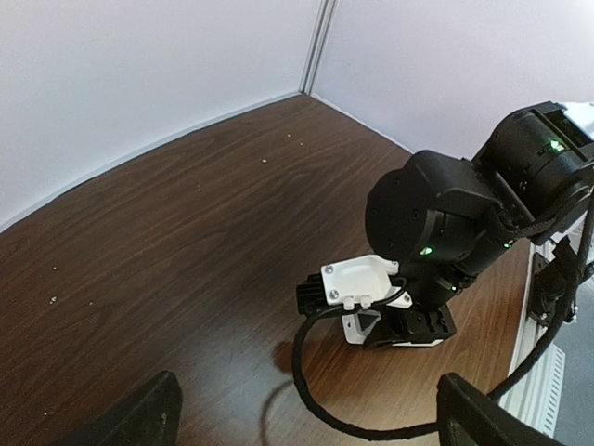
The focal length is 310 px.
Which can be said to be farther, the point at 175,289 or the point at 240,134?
the point at 240,134

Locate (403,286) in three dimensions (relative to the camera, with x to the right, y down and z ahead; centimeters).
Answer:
(8.4, 4.6, 25.5)

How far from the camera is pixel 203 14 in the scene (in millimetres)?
452

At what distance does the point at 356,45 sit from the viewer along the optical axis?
0.707 m

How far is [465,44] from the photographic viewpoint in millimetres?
546

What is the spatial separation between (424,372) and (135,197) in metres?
0.482

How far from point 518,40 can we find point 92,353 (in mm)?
895

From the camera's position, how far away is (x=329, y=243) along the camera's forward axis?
459mm

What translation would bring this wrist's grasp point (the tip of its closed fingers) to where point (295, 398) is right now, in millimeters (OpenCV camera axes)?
(-11, 124, 210)

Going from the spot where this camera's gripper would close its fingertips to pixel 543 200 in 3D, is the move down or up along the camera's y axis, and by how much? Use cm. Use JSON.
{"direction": "up", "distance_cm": 7.4}

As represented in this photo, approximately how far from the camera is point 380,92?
29.19 inches

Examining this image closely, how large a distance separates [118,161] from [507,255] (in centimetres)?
76.6

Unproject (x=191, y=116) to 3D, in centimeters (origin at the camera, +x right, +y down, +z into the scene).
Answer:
(-23.5, -24.1, 59.0)

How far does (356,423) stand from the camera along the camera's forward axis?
295 mm

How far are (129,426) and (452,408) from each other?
9.2cm

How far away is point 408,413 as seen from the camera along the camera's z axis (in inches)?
12.21

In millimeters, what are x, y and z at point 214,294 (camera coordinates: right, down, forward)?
(-109, 74, 364)

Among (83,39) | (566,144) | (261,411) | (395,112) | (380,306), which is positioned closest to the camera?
(566,144)

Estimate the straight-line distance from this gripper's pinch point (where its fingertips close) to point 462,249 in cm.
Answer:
14.7

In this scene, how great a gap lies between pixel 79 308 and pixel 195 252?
0.170 m

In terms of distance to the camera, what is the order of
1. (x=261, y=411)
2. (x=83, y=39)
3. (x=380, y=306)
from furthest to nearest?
1. (x=83, y=39)
2. (x=261, y=411)
3. (x=380, y=306)

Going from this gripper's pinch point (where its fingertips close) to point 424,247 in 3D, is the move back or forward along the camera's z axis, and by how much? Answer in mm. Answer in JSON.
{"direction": "forward", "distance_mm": 79}

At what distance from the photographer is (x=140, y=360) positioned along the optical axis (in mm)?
286

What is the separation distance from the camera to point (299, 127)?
2.181 ft

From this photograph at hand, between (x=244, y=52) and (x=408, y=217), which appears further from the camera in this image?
(x=244, y=52)

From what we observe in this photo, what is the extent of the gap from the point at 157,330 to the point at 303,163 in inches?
15.41

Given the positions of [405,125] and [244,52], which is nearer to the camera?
[244,52]
